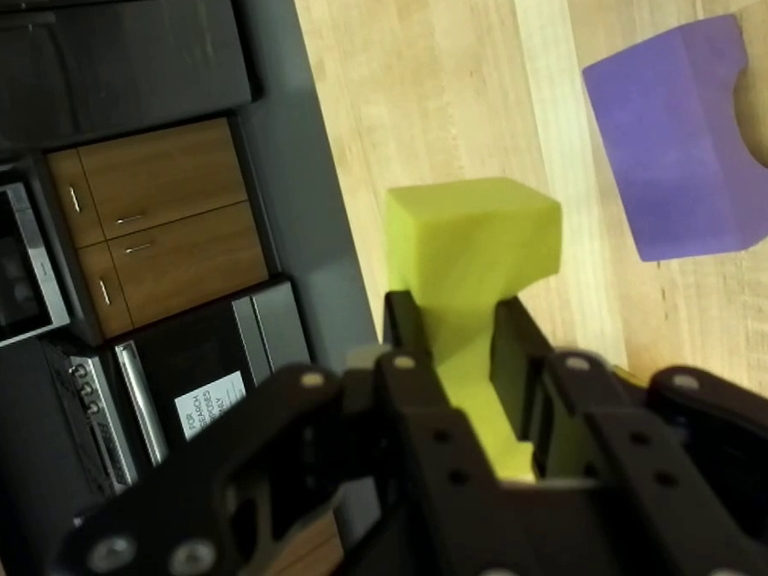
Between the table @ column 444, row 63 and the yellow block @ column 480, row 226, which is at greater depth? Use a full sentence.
Depth comparison of the table @ column 444, row 63 and the yellow block @ column 480, row 226: the farther is the table.
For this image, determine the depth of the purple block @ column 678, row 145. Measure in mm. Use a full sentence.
The distance from the camera to the purple block @ column 678, row 145 is 211 mm.
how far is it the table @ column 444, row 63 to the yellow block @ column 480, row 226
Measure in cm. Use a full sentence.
As the crow flies, the table @ column 444, row 63 to the yellow block @ column 480, row 226 is 21.1 cm.
